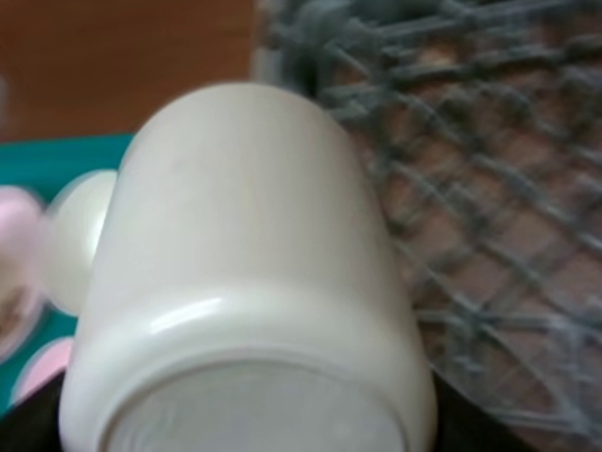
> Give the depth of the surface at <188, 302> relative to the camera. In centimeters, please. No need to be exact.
About 6 centimeters.
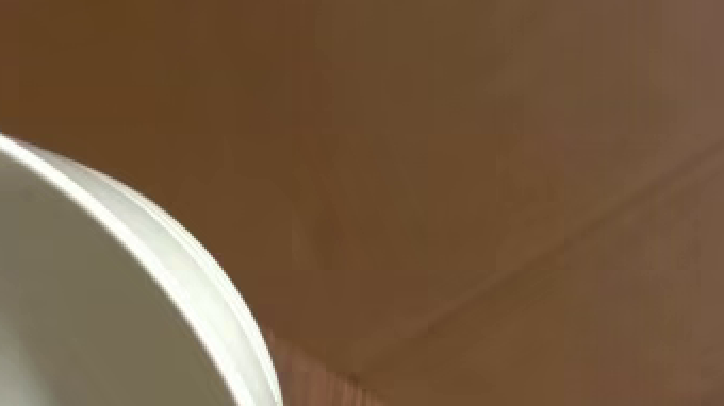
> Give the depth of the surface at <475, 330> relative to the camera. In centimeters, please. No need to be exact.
About 46 centimeters.
